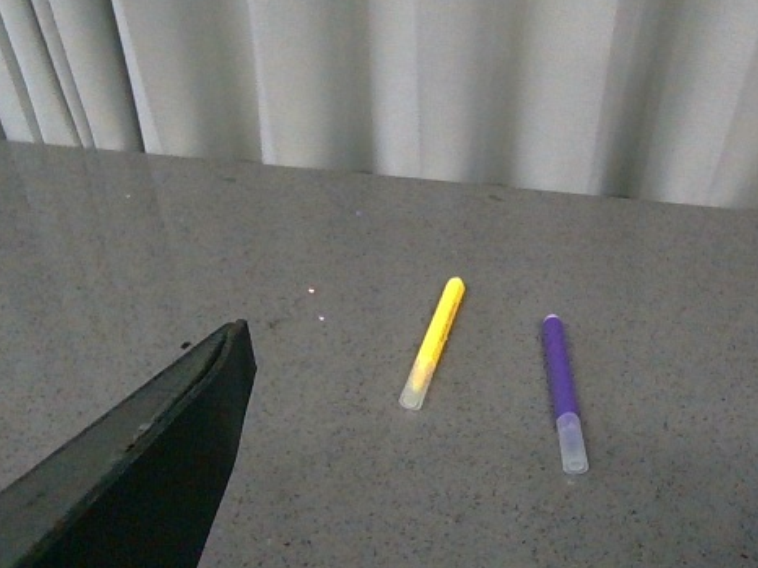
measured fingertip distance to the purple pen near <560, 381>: 37 cm
